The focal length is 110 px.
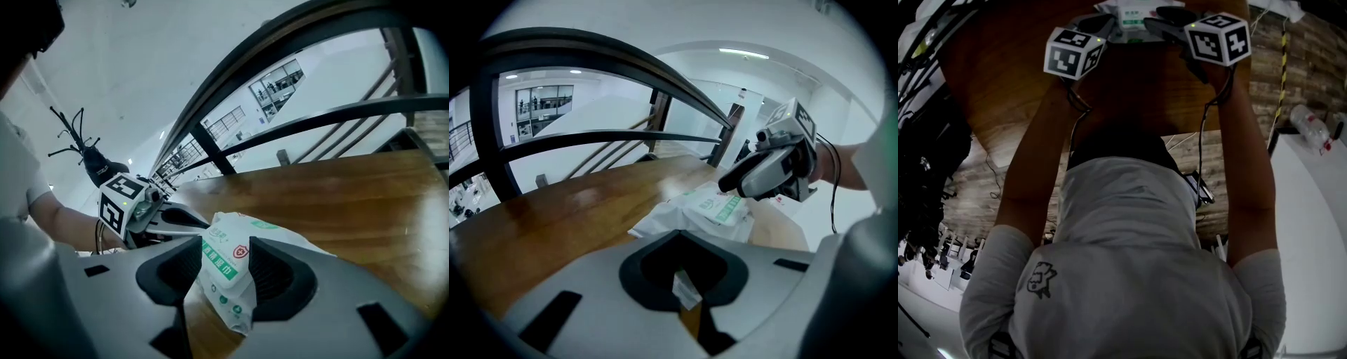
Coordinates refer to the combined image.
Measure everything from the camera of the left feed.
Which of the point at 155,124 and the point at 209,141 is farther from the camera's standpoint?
the point at 155,124

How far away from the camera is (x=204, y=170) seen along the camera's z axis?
515.7 centimetres

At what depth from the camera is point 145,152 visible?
477.4 cm

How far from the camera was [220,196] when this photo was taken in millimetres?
337

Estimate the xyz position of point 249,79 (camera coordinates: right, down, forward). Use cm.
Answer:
(6.0, -23.9, 21.4)

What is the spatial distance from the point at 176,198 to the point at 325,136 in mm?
1900

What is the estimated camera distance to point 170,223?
17.7 cm

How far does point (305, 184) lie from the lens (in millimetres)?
180

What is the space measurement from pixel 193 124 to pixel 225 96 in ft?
0.635

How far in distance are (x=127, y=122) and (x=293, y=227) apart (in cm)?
505.9

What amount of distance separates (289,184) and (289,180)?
1.1 centimetres

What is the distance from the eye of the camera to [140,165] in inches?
185.81

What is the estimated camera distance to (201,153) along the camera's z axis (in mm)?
5556

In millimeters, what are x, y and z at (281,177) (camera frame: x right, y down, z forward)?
(125, -4, 234)

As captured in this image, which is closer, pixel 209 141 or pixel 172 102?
pixel 209 141

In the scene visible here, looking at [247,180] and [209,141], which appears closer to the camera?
[247,180]

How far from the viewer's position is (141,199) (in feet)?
0.604

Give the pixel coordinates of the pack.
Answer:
[221, 254]
